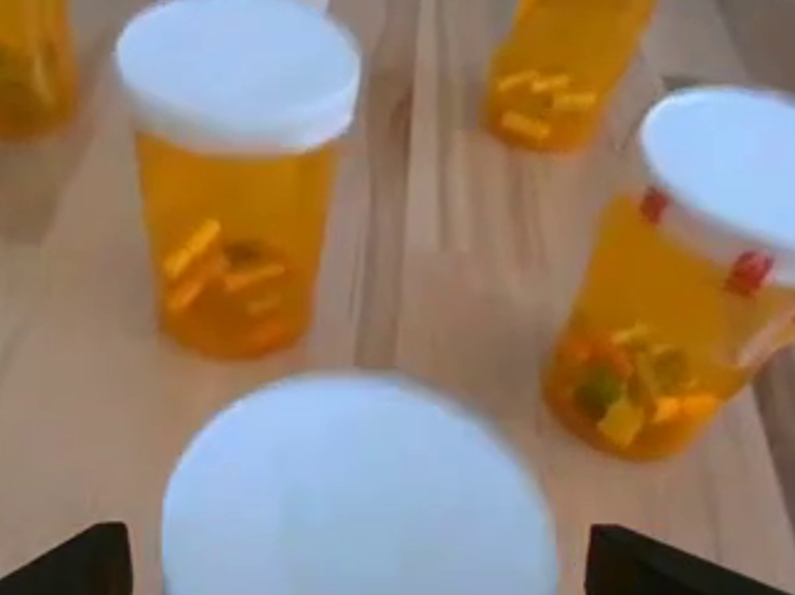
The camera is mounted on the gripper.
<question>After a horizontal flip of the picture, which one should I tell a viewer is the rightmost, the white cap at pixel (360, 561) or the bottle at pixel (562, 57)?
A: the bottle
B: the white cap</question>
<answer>B</answer>
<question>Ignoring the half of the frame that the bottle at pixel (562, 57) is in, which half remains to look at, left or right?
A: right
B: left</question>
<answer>B</answer>
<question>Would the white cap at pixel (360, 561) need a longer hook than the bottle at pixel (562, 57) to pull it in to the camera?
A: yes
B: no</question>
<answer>B</answer>
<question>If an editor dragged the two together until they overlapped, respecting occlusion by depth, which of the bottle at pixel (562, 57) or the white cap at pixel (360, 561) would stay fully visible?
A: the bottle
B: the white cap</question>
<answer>B</answer>
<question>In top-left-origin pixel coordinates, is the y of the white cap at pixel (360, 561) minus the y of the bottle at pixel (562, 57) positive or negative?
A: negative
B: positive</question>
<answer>B</answer>
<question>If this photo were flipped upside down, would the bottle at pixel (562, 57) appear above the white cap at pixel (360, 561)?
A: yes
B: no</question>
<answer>B</answer>
